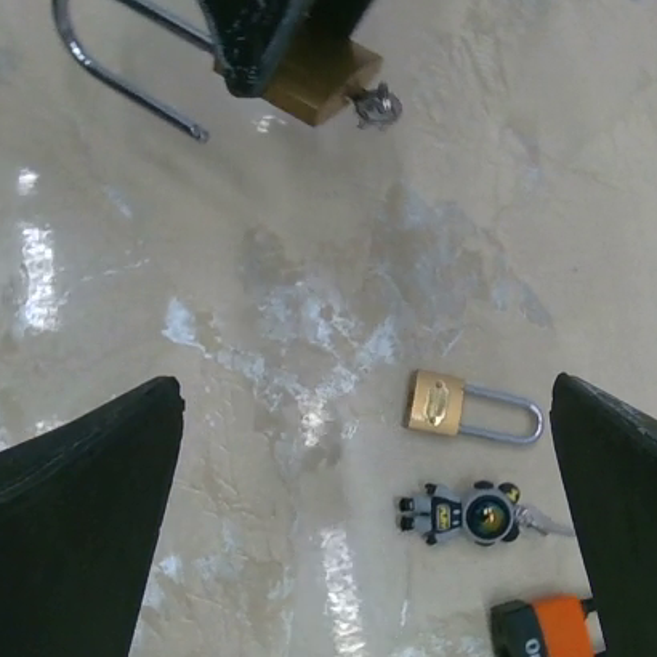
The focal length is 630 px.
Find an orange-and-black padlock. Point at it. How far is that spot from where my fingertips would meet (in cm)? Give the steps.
Where the fingertips would meet: at (365, 390), depth: about 14.9 cm
Orange-and-black padlock: at (544, 649), depth: about 28.7 cm
Ahead = object depth - fingertip depth = 28.7 - 14.9 = 13.8 cm
Right of the fingertips: about 8.1 cm
Down from the fingertips: about 13.6 cm
Total distance = sqrt(ahead^2 + right^2 + down^2) = sqrt(13.8^2 + 8.1^2 + 13.6^2) = 21.0 cm
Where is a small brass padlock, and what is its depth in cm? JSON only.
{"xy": [435, 403], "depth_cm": 31.4}
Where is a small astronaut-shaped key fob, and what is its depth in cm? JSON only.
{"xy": [471, 515], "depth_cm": 29.8}
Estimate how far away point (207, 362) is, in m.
0.306
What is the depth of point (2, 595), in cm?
7.7
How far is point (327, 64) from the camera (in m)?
0.238
